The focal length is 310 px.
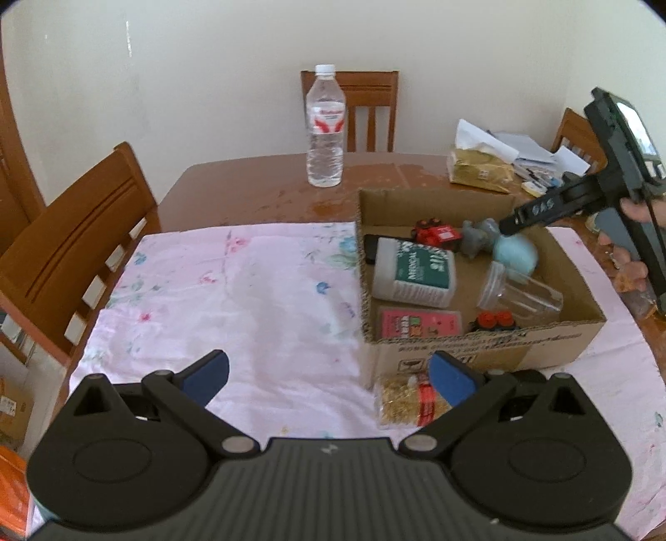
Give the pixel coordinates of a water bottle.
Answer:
(324,128)

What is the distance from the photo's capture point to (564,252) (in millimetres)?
288

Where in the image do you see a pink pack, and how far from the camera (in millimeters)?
(421,323), 289 millimeters

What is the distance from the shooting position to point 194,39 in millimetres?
868

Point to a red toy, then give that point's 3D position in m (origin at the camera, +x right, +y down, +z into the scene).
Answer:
(437, 232), at (0.134, -0.059, 0.369)

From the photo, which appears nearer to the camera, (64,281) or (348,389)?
(348,389)

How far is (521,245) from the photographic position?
326 millimetres

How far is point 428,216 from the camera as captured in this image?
0.417 metres

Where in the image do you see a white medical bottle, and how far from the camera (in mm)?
[412, 272], 288 mm

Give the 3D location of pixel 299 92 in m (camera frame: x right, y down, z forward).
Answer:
(-0.121, -0.759, 1.085)

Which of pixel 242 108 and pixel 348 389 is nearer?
pixel 348 389

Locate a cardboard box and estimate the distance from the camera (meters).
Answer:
(492, 353), 0.231 meters

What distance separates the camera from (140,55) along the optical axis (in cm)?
85.8

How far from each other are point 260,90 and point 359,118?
421 millimetres

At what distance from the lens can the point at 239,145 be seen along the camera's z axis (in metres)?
1.223

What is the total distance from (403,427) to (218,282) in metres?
0.267

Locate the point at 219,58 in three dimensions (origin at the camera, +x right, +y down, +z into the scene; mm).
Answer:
(-438, -885, 946)

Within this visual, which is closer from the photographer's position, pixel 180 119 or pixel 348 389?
pixel 348 389

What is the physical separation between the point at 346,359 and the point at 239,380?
104 millimetres

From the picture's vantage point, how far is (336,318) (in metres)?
0.327

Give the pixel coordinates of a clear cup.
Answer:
(520, 291)

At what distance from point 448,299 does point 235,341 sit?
217mm

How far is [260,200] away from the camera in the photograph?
0.514 metres
